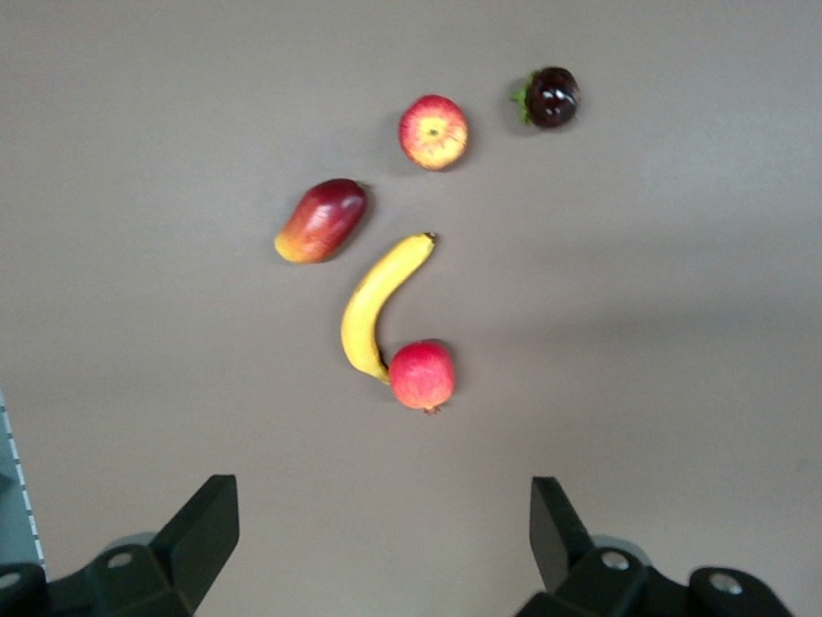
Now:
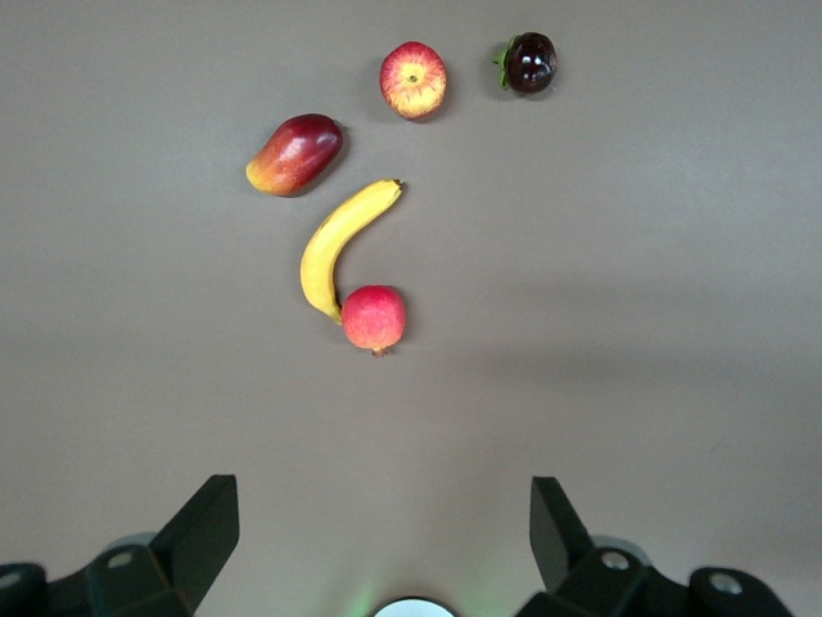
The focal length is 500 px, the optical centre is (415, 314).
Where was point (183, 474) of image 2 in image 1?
[247, 550]
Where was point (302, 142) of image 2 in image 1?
[327, 209]
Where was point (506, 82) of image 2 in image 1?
[529, 120]
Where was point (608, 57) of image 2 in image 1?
[631, 77]
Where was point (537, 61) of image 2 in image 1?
[559, 94]
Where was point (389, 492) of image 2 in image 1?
[458, 548]
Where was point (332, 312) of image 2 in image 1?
[378, 374]
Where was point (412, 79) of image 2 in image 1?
[433, 133]
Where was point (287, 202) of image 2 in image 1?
[319, 268]
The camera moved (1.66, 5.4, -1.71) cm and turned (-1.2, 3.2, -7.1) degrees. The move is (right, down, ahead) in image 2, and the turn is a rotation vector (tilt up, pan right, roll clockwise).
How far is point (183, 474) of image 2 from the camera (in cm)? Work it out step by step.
In image 1: (247, 550)
Lens distortion: small
Without the rotation = (247, 550) rotated by (1.2, -3.2, 7.1) degrees = (189, 518)
Parallax in y = 518 - 474 = 44 px
Pixels from centre = 518 - 314 = 204 px
Depth = (focal length * move down - pixels from centre * move ahead) / parallax = (500 * 5.4 - 204 * (-1.71)) / 44 = (2700 - (-348.84)) / 44 = 3048.84 / 44 = 69.3 cm
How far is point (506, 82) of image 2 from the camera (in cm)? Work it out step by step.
In image 1: (529, 120)
Lens distortion: small
Without the rotation = (529, 120) rotated by (1.2, -3.2, 7.1) degrees = (524, 124)
Parallax in y = 124 - 82 = 42 px
Pixels from centre = 124 - 314 = -190 px
Depth = (focal length * move down - pixels from centre * move ahead) / parallax = (500 * 5.4 - (-190) * (-1.71)) / 42 = (2700 - 324.9) / 42 = 2375.1 / 42 = 56.5 cm
